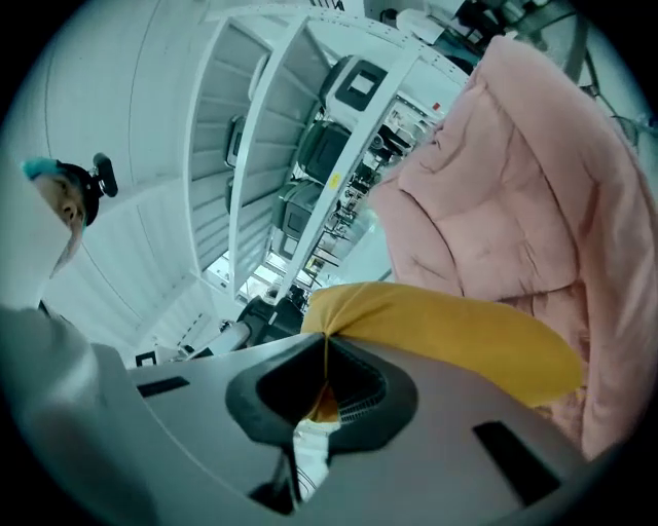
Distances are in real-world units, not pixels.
> Length of the straight line joining point (299,185) and point (271,315)?
Around 73.6 cm.
> Length of the straight line joining point (217,250) and point (413,226)?
Around 176.9 cm.
> Length of the straight line joining point (207,230) and point (297,217)?
Around 95.3 cm.
> Tell which is farther away: point (207,230) or point (271,315).
Point (207,230).
